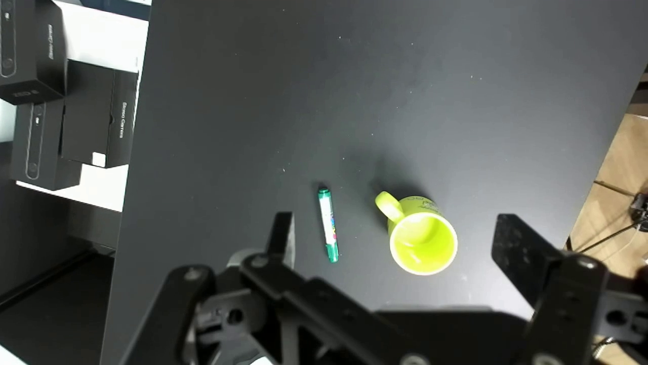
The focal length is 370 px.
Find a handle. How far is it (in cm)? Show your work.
Location: (390, 207)
Edges: (378, 194), (400, 217)
Size in pixels = √((400 - 378)² + (217 - 194)²) = 32 px
Real size ≈ 4.4 cm
Depth = focal length × real size / size in pixels = 370 × 4.4 / 32 = 50.9 cm
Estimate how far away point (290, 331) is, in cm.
9.6
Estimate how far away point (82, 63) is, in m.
0.701
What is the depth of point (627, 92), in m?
0.499
